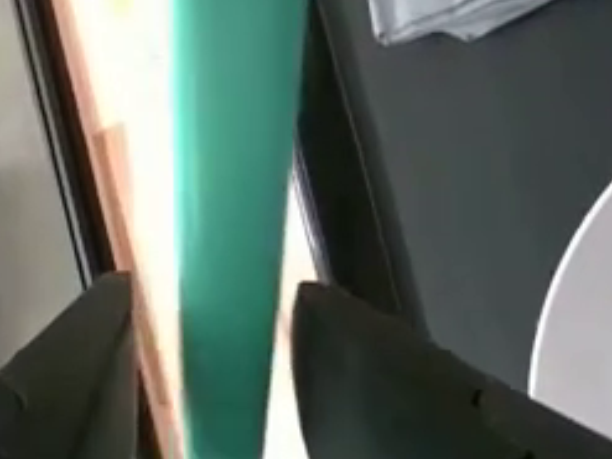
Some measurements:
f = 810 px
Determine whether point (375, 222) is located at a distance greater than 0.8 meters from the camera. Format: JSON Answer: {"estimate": false}
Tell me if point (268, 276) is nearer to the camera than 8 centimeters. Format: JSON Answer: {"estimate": false}
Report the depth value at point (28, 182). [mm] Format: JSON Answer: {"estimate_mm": 2025}
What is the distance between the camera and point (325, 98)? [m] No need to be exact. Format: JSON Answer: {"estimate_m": 0.35}
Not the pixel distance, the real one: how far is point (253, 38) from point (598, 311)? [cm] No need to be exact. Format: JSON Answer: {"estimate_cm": 20}
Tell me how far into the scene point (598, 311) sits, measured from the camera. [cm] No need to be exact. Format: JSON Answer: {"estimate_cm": 27}
